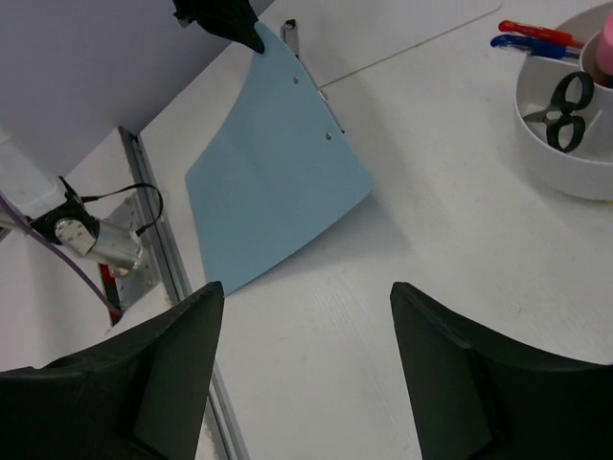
[request] From this vantage point, how far off is the bowl at (560,171) in inches?
[reply] 12.0 in
[request] From this vantage point, how far off is the point at (159,307) in inches?
[reply] 22.0 in
[request] From this vantage point, how far off is the point at (561,109) in inches?
[reply] 11.3 in
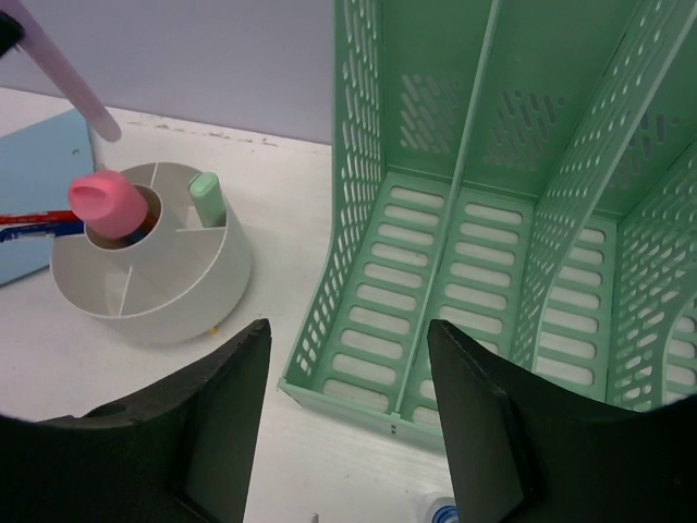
[request] From this vantage point, how far off is the point at (419,147) in inches?
[reply] 16.4 in
[request] From this vantage point, how far off is the file rack at (490,218) in inches?
[reply] 17.1 in
[request] From this vantage point, how far off is the point at (618,318) in inches?
[reply] 14.4 in
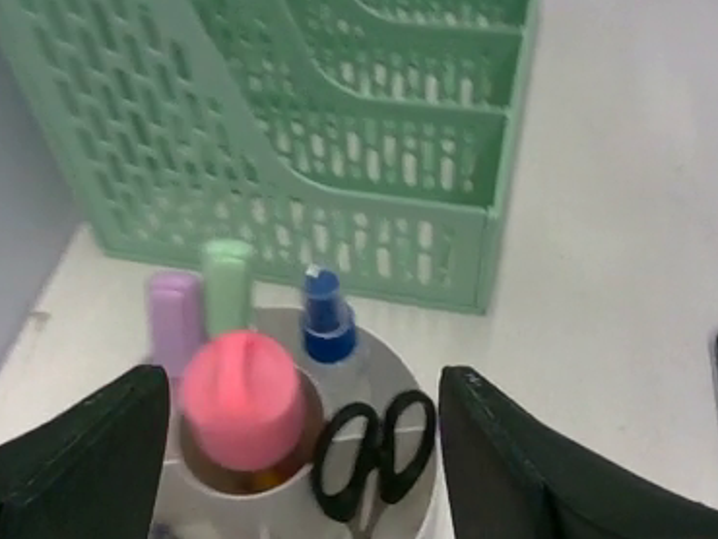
[request] From this vantage point, how far off is the point at (466,456) in inches?
[reply] 4.7 in
[request] From this vantage point, how far off is the point at (181,88) in inches?
[reply] 14.7 in
[request] From this vantage point, how far off is the point at (12,130) in inches?
[reply] 17.4 in
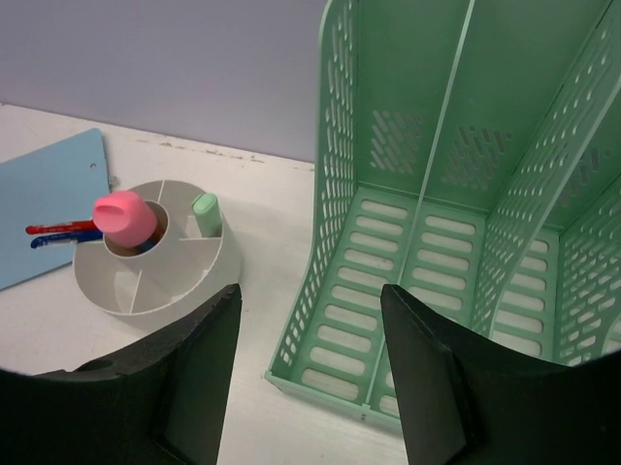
[request] From this vantage point, how far off is the point at (575,286) in inches?
[reply] 14.2 in
[request] From this vantage point, how far off is the counter at (262,223) in inches?
[reply] 18.8 in
[request] From this vantage point, how far off is the point at (37,285) in inches?
[reply] 18.1 in
